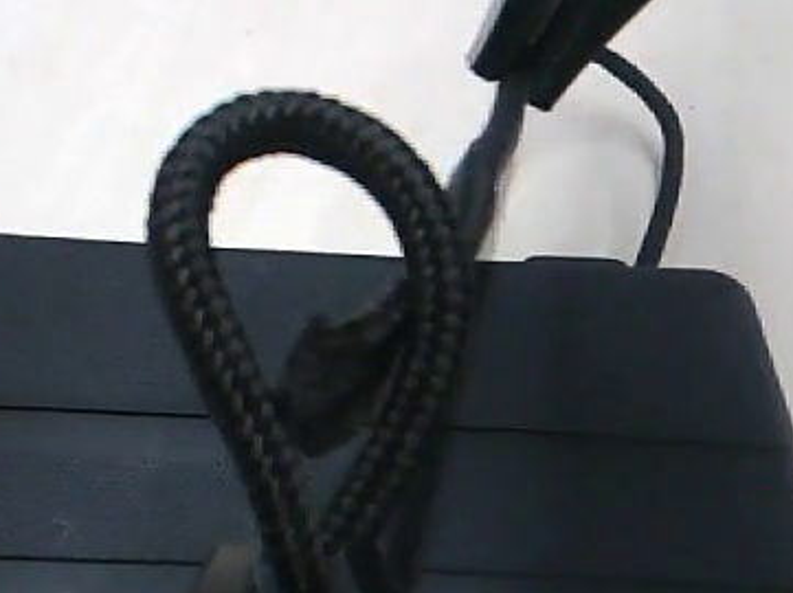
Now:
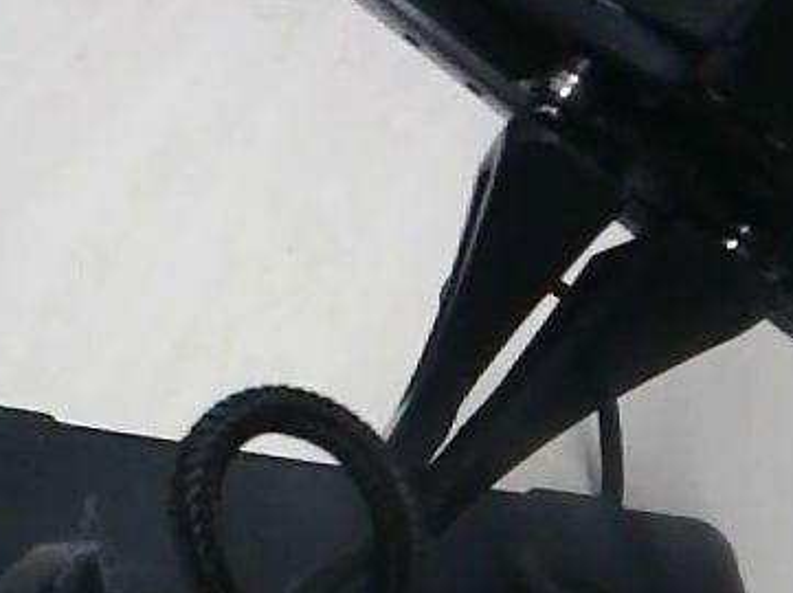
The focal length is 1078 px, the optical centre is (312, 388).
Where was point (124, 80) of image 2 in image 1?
out of view
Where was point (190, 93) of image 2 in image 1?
out of view
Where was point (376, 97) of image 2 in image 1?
out of view
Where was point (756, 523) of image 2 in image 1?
[774, 279]
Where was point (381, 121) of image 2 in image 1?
out of view
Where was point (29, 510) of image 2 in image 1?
out of view
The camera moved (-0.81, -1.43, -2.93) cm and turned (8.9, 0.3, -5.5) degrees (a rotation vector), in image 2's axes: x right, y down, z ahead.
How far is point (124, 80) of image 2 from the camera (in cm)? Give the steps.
Same point in image 1: out of view, so can't triangulate
Depth by eye ≈ 58.0 cm
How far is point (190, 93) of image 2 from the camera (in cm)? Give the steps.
Same point in image 1: out of view, so can't triangulate
Depth by eye ≈ 58.0 cm
